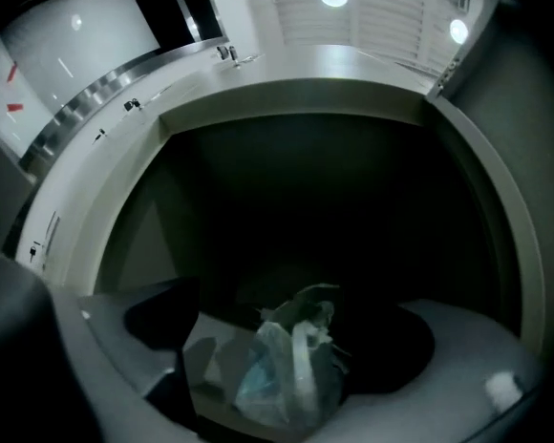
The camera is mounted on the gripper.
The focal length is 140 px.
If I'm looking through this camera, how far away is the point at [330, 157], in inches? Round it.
Estimated at 5 inches.
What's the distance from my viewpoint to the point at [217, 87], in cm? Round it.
I'd estimate 9 centimetres.
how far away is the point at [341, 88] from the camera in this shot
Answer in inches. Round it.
Roughly 3 inches.
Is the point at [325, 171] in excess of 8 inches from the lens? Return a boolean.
False
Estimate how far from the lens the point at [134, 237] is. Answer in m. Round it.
Looks like 0.11 metres.
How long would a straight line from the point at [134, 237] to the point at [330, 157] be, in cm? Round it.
That's roughly 21 centimetres.
